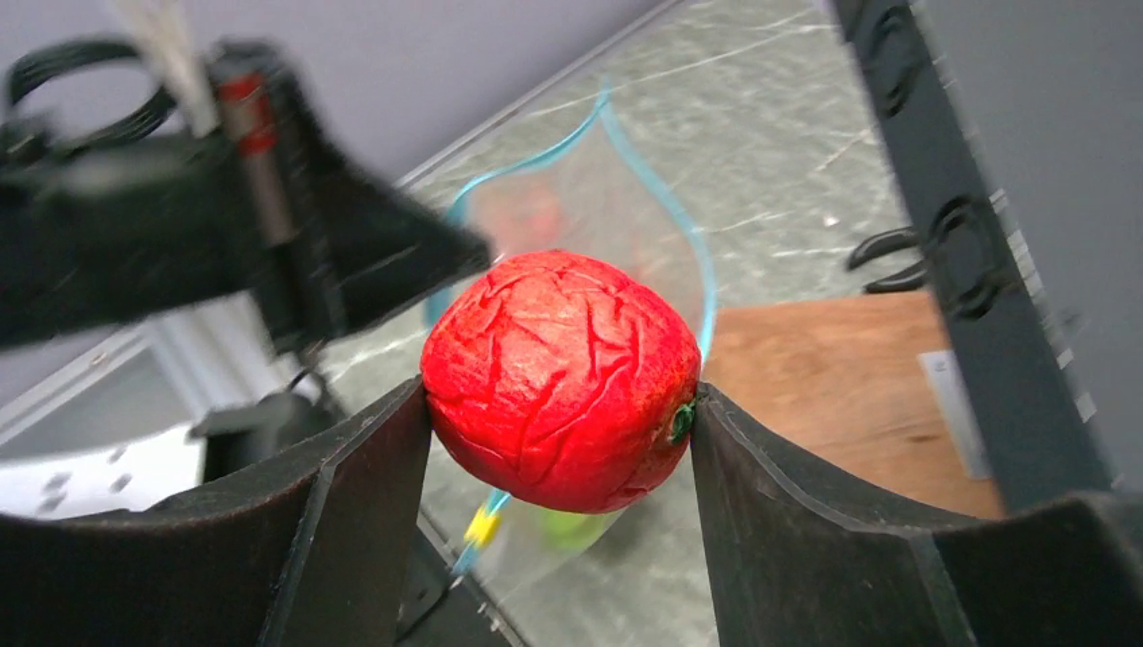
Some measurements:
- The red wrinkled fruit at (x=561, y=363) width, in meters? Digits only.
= 0.064
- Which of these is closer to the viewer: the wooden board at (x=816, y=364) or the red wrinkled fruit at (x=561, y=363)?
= red wrinkled fruit
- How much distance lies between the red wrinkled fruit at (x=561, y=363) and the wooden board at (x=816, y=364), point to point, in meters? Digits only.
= 0.386
